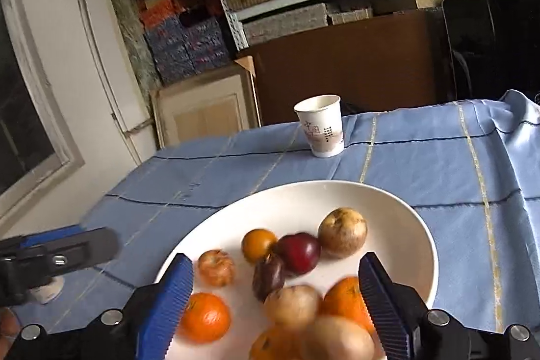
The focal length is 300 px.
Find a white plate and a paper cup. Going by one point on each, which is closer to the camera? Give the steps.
White plate: pixel (403, 209), depth ≈ 26.5 cm
Paper cup: pixel (322, 130), depth ≈ 44.6 cm
Depths: 26.5 < 44.6
Answer: white plate
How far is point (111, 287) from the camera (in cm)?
33.5
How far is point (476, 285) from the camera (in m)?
0.201
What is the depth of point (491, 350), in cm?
5.7
